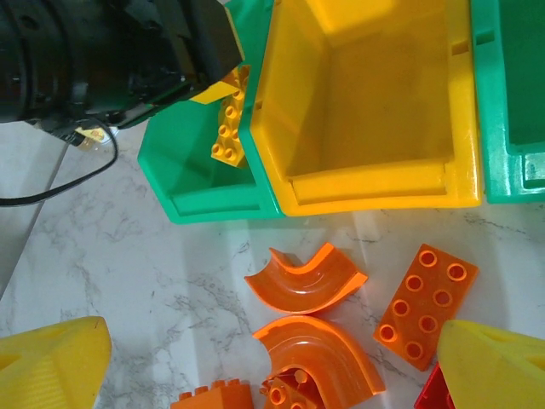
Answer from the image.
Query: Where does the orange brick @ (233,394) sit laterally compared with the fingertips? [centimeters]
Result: 2.7 left
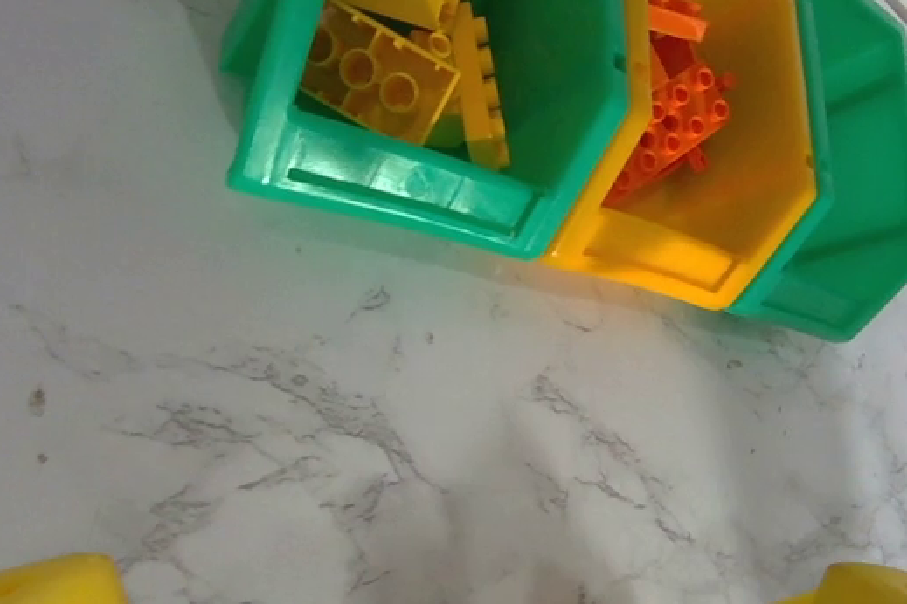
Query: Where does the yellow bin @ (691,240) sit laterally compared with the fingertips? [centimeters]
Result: 9.6 right
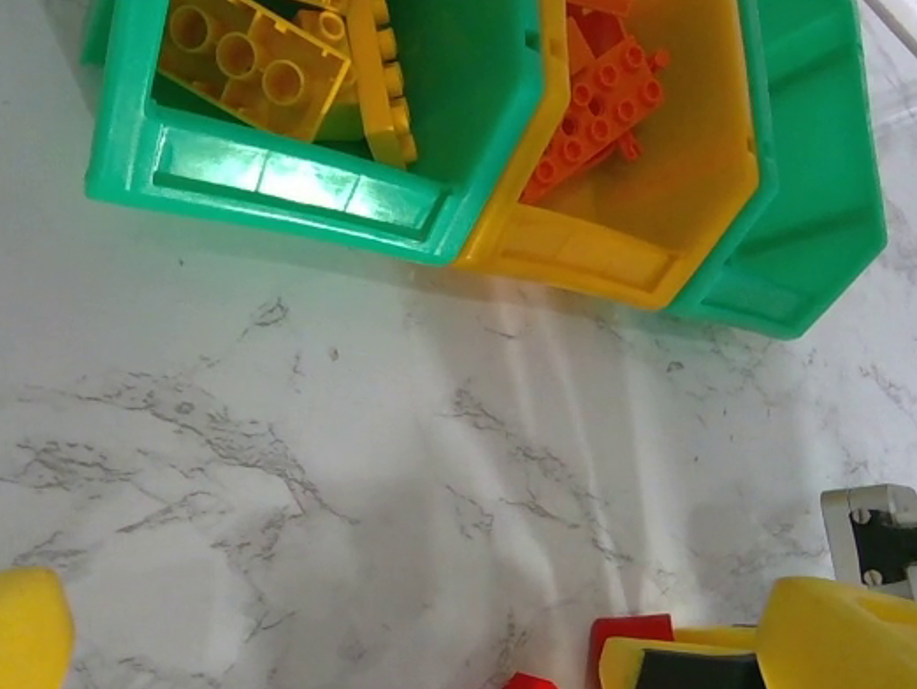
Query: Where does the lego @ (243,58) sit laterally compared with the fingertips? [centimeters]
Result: 5.4 left
